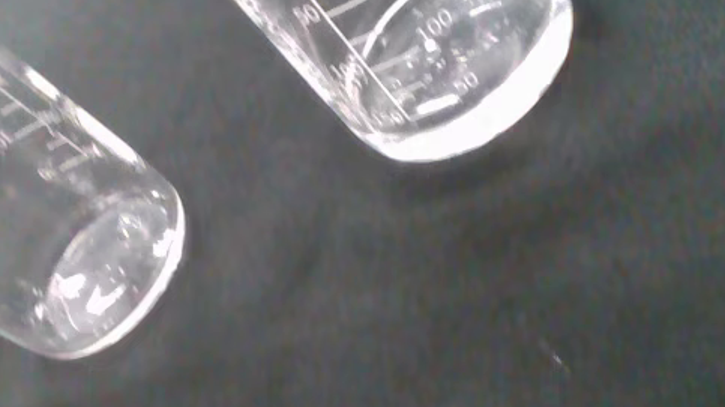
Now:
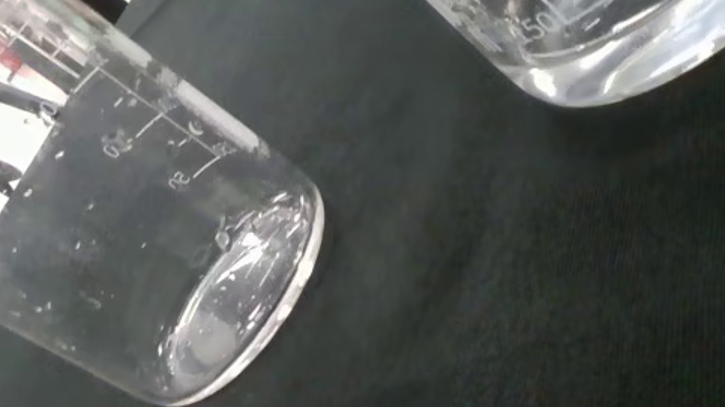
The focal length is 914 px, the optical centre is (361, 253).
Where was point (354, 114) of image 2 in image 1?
[197, 126]
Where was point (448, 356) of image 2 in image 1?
[306, 330]
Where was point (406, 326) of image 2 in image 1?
[270, 307]
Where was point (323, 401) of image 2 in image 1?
[208, 358]
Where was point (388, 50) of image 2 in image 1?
[220, 73]
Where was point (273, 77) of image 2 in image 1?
[99, 67]
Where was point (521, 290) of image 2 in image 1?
[356, 288]
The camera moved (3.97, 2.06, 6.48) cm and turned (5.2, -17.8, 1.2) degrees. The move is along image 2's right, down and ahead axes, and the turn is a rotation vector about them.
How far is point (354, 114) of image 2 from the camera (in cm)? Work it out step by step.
Same point in image 1: (197, 126)
Lens distortion: small
Without the rotation = (197, 126) rotated by (-5.2, 17.8, -1.2) degrees = (482, 211)
Shift in x = 482 − 354 = 128 px
Pixels from centre = 482 − 361 = 121 px
Depth = (focal length × move right − pixels from centre × move ahead) ÷ shift = (914 × 3.97 − 121 × 6.48) ÷ 128 = (3628.58 − 784.08) ÷ 128 = 2844.5 ÷ 128 = 22.2 cm
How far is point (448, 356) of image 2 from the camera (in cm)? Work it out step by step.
Same point in image 1: (306, 330)
Lens distortion: small
Without the rotation = (306, 330) rotated by (-5.2, 17.8, -1.2) degrees = (599, 417)
Shift in x = 599 − 448 = 151 px
Pixels from centre = 599 − 361 = 238 px
Depth = (focal length × move right − pixels from centre × move ahead) ÷ shift = (914 × 3.97 − 238 × 6.48) ÷ 151 = (3628.58 − 1542.24) ÷ 151 = 2086.34 ÷ 151 = 13.8 cm
